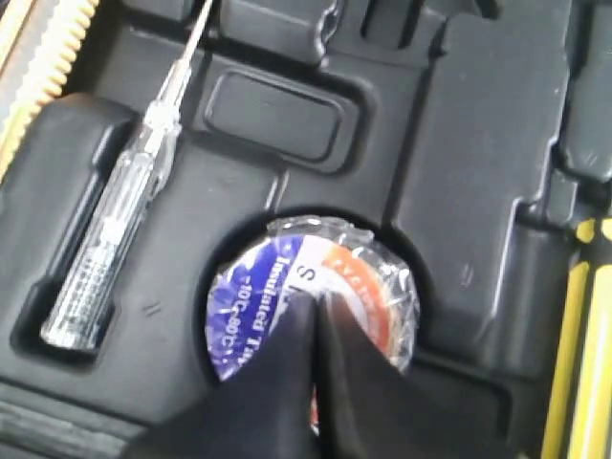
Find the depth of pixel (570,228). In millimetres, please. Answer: Maybe 144 millimetres.
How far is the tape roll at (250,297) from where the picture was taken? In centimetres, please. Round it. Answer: I'd estimate 12 centimetres.
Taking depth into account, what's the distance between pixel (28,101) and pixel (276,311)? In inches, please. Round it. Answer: The distance is about 3 inches.
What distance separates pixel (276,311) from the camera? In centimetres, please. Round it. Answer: It's about 12 centimetres away.
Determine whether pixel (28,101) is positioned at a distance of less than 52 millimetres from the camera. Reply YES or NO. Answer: NO
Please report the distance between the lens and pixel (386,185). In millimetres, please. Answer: Roughly 137 millimetres from the viewpoint.
